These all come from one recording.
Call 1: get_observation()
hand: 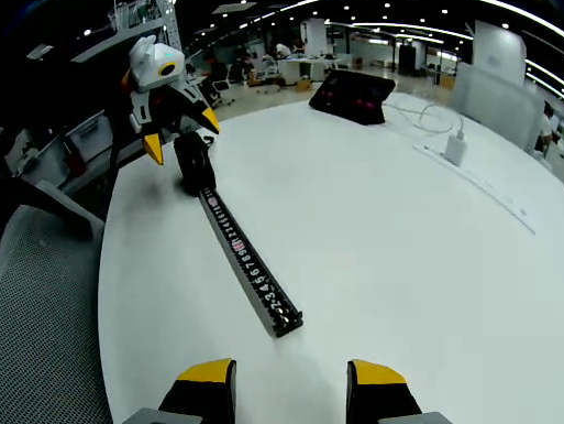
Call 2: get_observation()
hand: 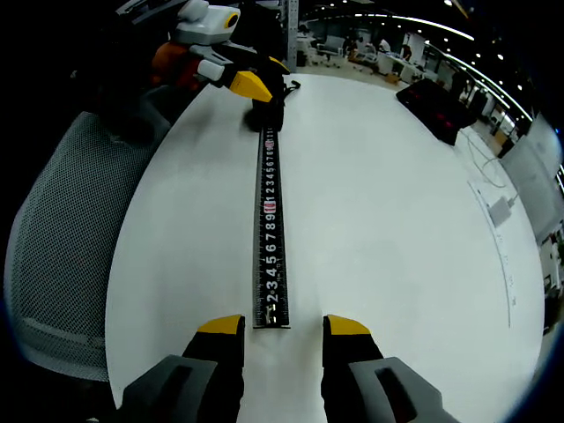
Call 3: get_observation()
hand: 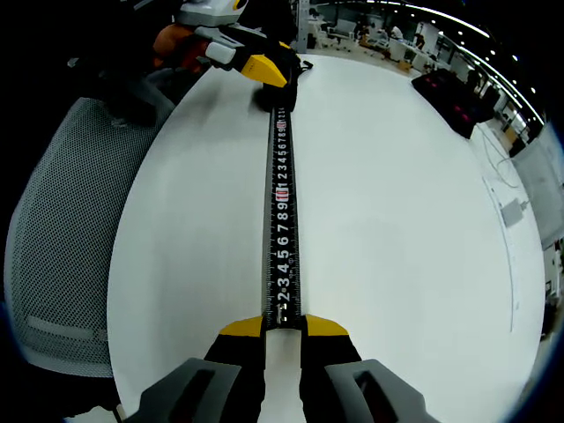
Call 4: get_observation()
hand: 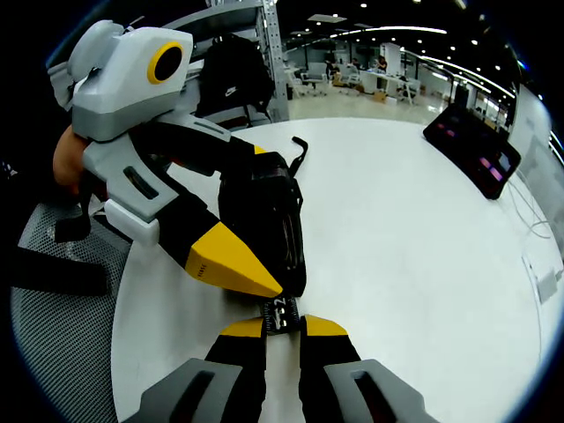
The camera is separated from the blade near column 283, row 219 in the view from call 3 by fourteen centimetres.
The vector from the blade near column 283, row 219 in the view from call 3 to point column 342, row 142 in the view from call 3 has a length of twelve centimetres.
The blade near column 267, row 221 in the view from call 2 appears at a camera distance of seventeen centimetres.
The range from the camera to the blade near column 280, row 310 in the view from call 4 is twelve centimetres.
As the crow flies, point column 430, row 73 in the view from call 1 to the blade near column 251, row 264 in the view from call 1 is six hundred centimetres.
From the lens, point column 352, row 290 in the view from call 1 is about nineteen centimetres away.
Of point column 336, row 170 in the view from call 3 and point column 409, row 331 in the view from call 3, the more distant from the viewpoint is point column 336, row 170 in the view from call 3.
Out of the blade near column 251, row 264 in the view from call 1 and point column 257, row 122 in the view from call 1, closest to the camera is the blade near column 251, row 264 in the view from call 1.
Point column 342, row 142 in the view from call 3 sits nineteen centimetres from the camera.
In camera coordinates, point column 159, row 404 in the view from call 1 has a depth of twelve centimetres.
